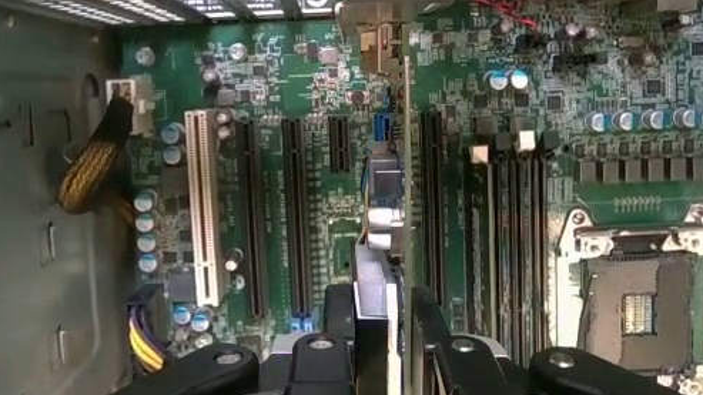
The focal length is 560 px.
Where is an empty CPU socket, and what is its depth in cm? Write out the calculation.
Position in the image: (635, 295)
Edges: (584, 309), (688, 314)
Size in pixels = √((688 − 584)² + (314 − 309)²) = 104 px
Real size ≈ 4.9 cm
Distance = focal length × real size ÷ size in pixels = 560 × 4.9 ÷ 104 = 26.4 cm
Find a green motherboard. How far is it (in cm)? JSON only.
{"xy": [267, 74], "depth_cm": 25.2}
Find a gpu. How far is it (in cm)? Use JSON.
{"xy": [381, 196], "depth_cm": 14.6}
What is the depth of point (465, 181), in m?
0.254
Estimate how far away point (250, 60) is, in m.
0.251
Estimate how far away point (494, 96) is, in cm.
25.2
